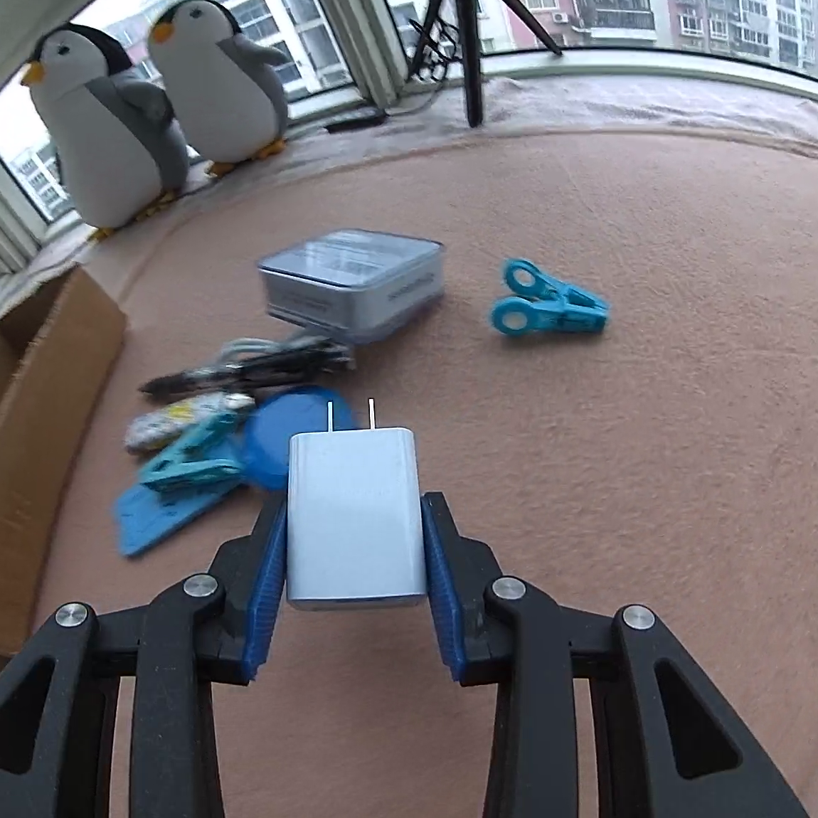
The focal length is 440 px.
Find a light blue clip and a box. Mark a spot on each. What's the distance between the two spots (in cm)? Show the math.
Light blue clip: pixel (547, 303), depth ≈ 17.0 cm
Box: pixel (353, 287), depth ≈ 16.6 cm
Difference across the image ≈ 8.2 cm
Depth difference = 17.0 − 16.6 = 0.4 cm
Total distance = √(difference across the image² + depth difference²) = √(8.2² + 0.4²) = 8.2 cm
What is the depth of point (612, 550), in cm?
12.1
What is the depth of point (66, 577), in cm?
19.0
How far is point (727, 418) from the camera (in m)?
0.125
